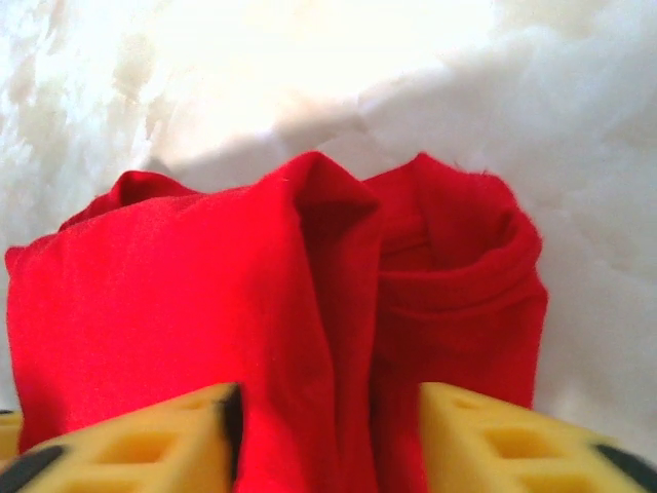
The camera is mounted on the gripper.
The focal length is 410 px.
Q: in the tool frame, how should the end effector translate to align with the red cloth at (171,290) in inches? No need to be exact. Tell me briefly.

Approximately 2 inches left and 0 inches up.

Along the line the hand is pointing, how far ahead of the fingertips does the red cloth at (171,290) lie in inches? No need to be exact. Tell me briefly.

1 inch forward.

